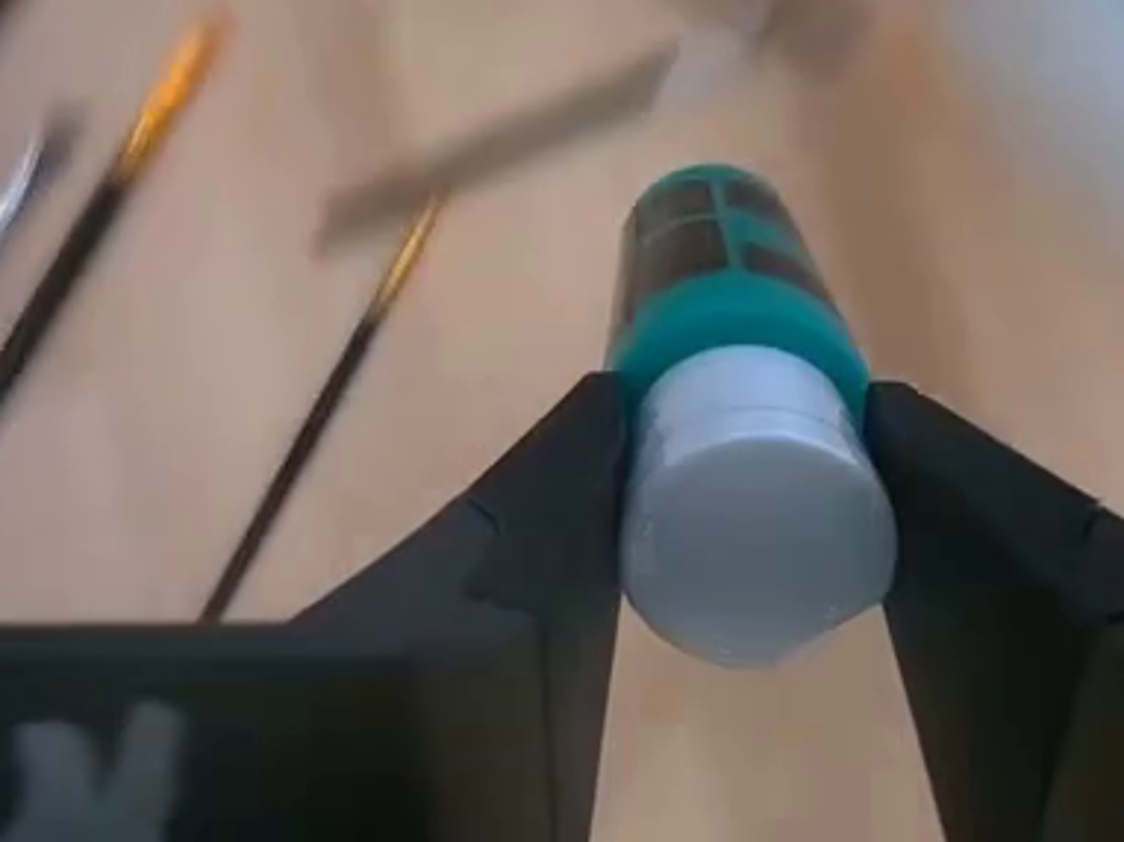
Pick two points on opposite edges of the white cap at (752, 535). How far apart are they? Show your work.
True size ≈ 3.0 cm
Endpoints: (675, 365), (802, 646)
Size in pixels = √((802 − 675)² + (646 − 365)²) = 308 px
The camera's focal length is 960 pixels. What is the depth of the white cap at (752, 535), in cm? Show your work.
Depth = focal length × true size ÷ size in pixels = 960 × 3.0 ÷ 308 = 9.4 cm
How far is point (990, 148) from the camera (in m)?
0.276
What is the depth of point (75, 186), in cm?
26.1
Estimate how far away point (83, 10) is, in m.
0.267
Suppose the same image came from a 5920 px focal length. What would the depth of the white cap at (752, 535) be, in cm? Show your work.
Depth = focal length × true size ÷ size in pixels = 5920 × 3.0 ÷ 308 = 57.7 cm
